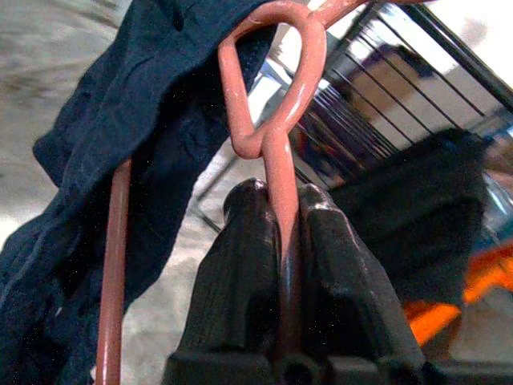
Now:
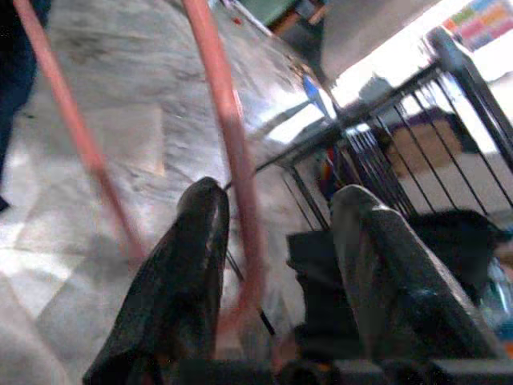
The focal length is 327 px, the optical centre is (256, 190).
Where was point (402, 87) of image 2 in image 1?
[347, 35]
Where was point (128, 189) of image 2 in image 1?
hidden
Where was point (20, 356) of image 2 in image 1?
out of view
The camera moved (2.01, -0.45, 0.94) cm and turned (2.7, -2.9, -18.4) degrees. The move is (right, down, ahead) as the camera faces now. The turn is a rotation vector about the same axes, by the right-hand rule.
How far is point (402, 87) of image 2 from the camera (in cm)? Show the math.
Same point in image 1: (347, 35)
Lens distortion: small
With the camera's turn undone = (347, 35) rotated by (-2.7, 2.9, 18.4) degrees = (405, 89)
Shift in x = 405 - 402 = 3 px, too small to triangulate
Depth ≈ 109.8 cm
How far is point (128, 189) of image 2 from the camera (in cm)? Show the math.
Same point in image 1: hidden, so can't triangulate
Depth ≈ 95.0 cm
